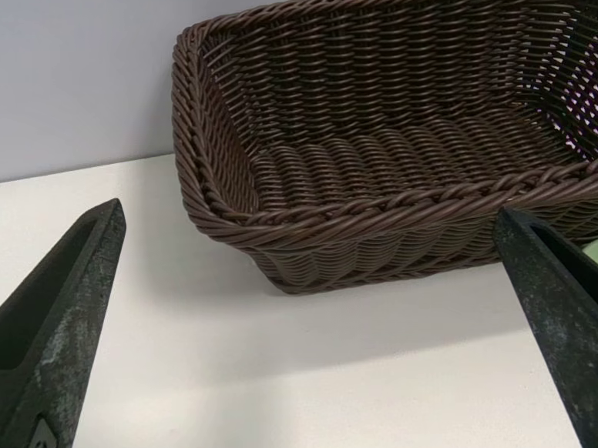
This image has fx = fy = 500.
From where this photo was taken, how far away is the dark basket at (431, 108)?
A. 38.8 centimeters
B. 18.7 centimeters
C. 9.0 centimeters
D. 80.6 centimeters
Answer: A
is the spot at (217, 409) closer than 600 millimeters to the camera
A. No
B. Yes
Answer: B
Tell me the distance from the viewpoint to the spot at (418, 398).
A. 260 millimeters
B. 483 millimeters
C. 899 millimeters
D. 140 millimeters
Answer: A
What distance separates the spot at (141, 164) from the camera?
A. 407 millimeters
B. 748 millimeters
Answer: A
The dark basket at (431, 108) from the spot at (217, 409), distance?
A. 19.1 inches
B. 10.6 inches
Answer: B
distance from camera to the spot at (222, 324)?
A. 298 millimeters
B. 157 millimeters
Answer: A
